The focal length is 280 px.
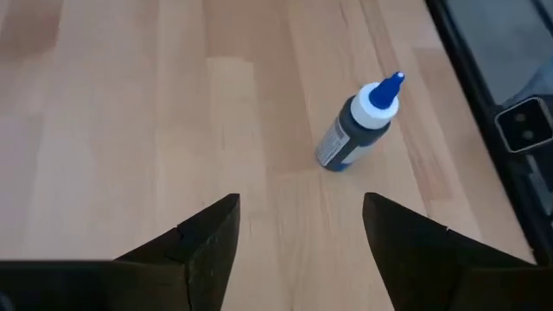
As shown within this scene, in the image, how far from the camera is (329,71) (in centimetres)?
30.7

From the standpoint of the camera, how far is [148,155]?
24.4 cm

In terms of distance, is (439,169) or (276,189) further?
(439,169)

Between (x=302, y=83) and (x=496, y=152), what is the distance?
216mm

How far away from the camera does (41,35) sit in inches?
10.85

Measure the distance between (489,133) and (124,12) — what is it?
1.359ft

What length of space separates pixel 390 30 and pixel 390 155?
17.3cm

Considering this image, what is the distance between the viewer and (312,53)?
31.3 centimetres

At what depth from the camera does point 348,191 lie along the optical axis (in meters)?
0.256

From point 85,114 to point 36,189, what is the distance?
0.241ft

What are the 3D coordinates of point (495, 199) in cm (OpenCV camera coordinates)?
(21.4, 4.1, 27.3)

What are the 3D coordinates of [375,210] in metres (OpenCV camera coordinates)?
(0.035, 0.019, 0.100)

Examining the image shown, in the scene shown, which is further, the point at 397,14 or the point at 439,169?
the point at 397,14

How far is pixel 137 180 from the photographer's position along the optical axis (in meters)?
0.235

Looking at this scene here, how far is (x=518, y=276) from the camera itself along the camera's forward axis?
4.8 centimetres

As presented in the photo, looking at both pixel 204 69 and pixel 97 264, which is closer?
pixel 97 264

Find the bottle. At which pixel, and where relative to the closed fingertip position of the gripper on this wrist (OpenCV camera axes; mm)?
[356, 130], offset (43, -38, 82)

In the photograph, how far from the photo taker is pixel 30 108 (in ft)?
0.807
